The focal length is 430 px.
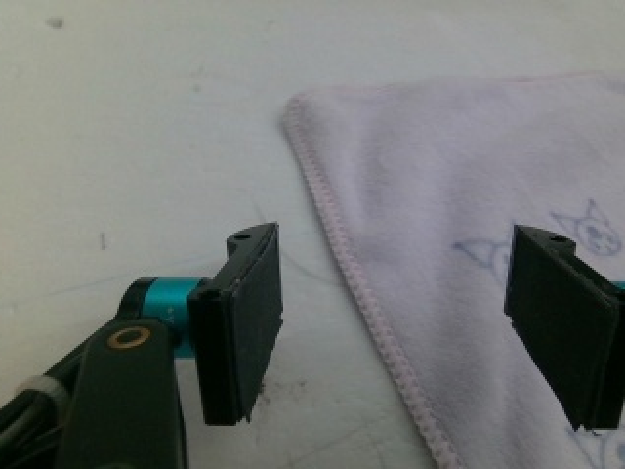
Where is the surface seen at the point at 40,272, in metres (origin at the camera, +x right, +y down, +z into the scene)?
(-0.066, 0.009, 0.110)

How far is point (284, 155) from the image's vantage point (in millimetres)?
150

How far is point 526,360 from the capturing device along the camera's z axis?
120 millimetres

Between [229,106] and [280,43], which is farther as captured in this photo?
[280,43]

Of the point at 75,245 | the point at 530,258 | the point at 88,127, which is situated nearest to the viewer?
the point at 530,258

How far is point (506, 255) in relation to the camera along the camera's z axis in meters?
0.143

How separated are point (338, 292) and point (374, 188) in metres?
0.045

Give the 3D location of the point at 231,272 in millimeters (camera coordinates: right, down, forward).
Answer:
(-14, 7, 75)

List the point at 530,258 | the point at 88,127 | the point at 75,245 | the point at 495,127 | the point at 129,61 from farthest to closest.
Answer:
the point at 495,127
the point at 129,61
the point at 88,127
the point at 75,245
the point at 530,258

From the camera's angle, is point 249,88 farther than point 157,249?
Yes

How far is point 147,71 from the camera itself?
16.2 cm

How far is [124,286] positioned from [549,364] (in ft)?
0.327

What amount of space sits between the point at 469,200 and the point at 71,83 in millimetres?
145

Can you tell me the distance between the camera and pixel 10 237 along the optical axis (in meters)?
0.114

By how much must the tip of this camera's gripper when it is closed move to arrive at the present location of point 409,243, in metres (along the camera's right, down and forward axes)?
(0.011, -0.005, 0.026)

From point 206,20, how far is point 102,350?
16.6cm

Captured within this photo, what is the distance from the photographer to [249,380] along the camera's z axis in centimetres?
7.3

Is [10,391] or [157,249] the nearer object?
[10,391]

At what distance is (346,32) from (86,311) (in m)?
0.172

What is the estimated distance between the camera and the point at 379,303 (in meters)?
0.122

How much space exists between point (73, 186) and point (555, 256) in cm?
12.5

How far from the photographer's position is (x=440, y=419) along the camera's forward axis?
10.6 centimetres

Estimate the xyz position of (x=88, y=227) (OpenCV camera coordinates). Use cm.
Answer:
(-5.9, -0.2, 12.0)

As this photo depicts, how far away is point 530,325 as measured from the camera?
85 mm

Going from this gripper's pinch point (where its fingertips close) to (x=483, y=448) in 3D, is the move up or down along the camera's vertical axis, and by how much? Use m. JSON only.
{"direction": "down", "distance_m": 0.047}

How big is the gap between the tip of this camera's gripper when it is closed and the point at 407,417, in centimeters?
3.9

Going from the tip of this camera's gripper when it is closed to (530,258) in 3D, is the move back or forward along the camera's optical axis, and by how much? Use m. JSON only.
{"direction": "back", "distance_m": 0.025}
